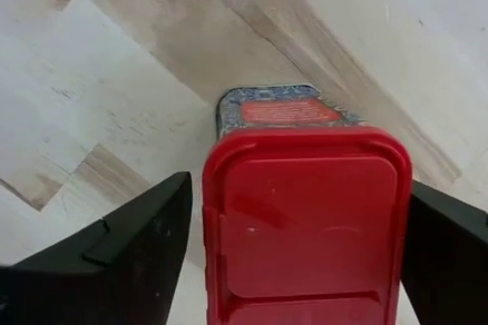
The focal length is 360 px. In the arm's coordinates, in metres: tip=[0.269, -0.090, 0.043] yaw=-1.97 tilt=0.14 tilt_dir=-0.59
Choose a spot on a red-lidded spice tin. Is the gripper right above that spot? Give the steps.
Red-lidded spice tin: at (305, 214)
Spot straight below the gripper: (291, 189)
Offset right in the picture ≈ -0.001 m
Offset up in the picture ≈ 0.007 m, ignoring height (the point only appears below the landing spot because of the viewpoint)
Picture right, in the arm's axes = (cos(yaw), sin(yaw)) = (cos(-1.97), sin(-1.97)) = (-0.389, -0.921)
Picture up, in the arm's axes = (-sin(yaw), cos(yaw)) = (0.921, -0.389)
Move = offset right × picture right + offset up × picture up = -0.001 × (-0.389, -0.921) + 0.007 × (0.921, -0.389) = (0.007, -0.002) m
New position = tip + move = (0.269, -0.090) + (0.007, -0.002) = (0.276, -0.092) m
Length of the move = √(0.007² + (-0.002)²) = 0.007 m
Lined up (within 0.02 m)? 0.007 < 0.02, so yes
